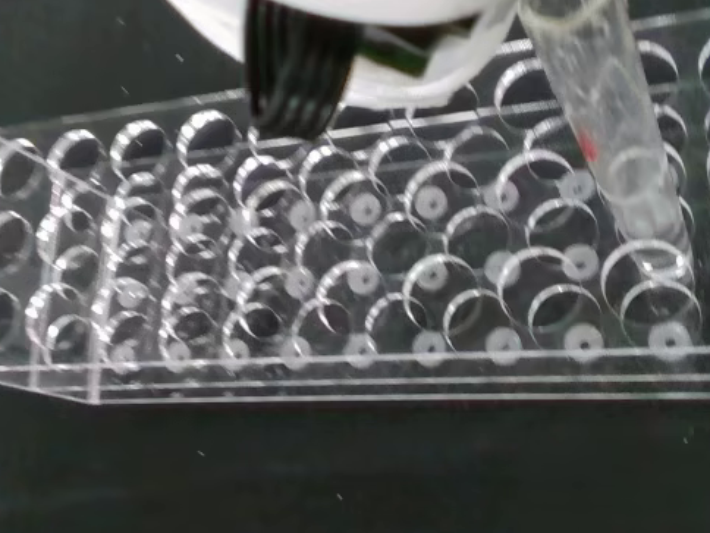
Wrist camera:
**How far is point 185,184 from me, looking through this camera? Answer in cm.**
Relative to the camera, point 185,184 sits at a depth of 34.1 centimetres.

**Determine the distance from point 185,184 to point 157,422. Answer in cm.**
Point 157,422 lies at a distance from point 185,184 of about 8.9 centimetres.

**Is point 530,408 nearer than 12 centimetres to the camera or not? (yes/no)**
no

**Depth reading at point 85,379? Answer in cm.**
The depth of point 85,379 is 33.0 centimetres.

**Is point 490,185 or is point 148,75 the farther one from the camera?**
From the camera's viewpoint, the farther of point 490,185 and point 148,75 is point 148,75.

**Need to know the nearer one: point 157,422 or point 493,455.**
Checking point 157,422 against point 493,455, the one with less depth is point 493,455.

